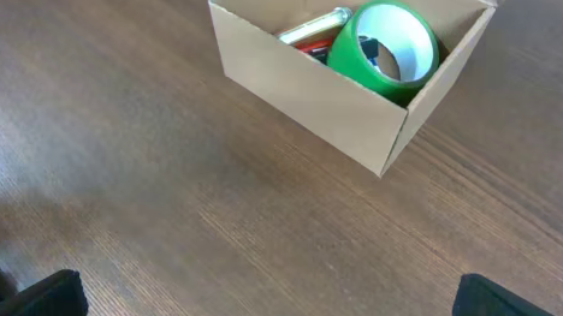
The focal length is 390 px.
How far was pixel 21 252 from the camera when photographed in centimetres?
32.2

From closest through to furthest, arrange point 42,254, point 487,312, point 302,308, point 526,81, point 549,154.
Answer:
point 487,312 → point 302,308 → point 42,254 → point 549,154 → point 526,81

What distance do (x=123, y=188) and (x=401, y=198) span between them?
9.72 inches

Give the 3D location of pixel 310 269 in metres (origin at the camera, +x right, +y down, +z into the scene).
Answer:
(0.023, 0.089, 0.314)

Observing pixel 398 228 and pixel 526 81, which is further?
pixel 526 81

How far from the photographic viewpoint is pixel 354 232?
0.328 m

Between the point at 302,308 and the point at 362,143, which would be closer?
the point at 302,308

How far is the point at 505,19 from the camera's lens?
17.45 inches

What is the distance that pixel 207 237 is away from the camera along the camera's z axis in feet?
1.073

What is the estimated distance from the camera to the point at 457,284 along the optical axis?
30.7 cm

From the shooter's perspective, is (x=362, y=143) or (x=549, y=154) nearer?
(x=362, y=143)

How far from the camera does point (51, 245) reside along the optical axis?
0.325 meters

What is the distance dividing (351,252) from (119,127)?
249 millimetres

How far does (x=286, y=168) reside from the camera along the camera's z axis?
35.7 centimetres

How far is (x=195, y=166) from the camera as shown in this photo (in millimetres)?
359

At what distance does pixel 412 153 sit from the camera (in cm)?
36.3

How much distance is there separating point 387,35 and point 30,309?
0.370 m

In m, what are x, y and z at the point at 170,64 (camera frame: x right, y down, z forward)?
(-0.121, -0.102, 0.419)

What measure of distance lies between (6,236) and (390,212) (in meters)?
0.330

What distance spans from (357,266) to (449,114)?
0.583ft

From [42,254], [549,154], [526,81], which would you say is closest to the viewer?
[42,254]

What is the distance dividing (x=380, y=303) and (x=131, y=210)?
22.0 centimetres

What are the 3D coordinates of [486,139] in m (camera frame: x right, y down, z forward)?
(0.192, -0.017, 0.368)
